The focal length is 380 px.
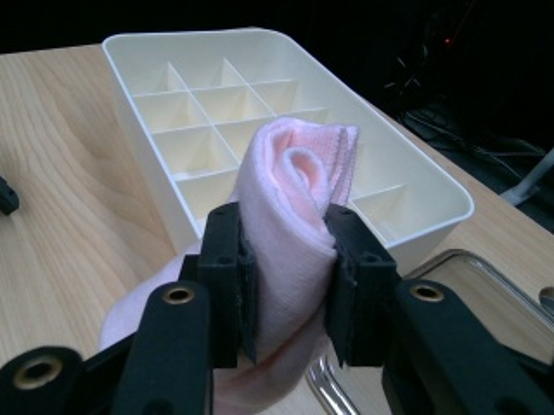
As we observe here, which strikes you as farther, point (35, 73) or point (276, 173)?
point (35, 73)

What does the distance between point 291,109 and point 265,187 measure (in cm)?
34.3

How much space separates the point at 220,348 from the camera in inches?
2.89

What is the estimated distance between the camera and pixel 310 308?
0.281 feet

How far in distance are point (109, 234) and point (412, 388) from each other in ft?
0.850

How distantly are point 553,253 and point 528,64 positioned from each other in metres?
1.112

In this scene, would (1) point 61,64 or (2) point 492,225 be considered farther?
(1) point 61,64

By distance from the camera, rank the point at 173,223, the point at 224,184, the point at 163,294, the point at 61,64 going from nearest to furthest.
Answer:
1. the point at 163,294
2. the point at 173,223
3. the point at 224,184
4. the point at 61,64

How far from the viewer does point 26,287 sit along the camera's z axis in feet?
0.766

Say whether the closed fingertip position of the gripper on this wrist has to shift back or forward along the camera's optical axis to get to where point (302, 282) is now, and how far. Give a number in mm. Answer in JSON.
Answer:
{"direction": "back", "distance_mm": 30}

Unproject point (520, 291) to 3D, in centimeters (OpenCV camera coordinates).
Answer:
(19.9, 6.9, 32.5)

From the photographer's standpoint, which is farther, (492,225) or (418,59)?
(418,59)

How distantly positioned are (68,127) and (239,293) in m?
0.351

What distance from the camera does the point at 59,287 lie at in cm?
23.9

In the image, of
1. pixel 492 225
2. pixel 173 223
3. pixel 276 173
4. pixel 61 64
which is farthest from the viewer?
pixel 61 64

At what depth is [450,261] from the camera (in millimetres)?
335

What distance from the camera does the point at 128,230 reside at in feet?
0.930

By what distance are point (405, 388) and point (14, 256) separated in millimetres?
272

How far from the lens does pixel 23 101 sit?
1.194 ft

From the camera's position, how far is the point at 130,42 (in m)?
0.345

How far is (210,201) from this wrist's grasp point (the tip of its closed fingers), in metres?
0.191

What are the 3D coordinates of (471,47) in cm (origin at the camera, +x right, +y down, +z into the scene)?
(68.3, -56.5, 137.7)

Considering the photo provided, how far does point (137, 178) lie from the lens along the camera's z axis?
1.059 ft

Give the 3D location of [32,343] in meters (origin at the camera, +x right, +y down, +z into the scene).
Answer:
(-0.146, 0.081, 0.211)

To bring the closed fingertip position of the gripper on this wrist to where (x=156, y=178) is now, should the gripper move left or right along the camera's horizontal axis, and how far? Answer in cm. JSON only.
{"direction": "left", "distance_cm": 8.4}

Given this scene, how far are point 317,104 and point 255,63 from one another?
9.7cm

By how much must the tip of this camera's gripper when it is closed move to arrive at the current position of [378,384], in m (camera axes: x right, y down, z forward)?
(0.065, 0.107, 0.133)
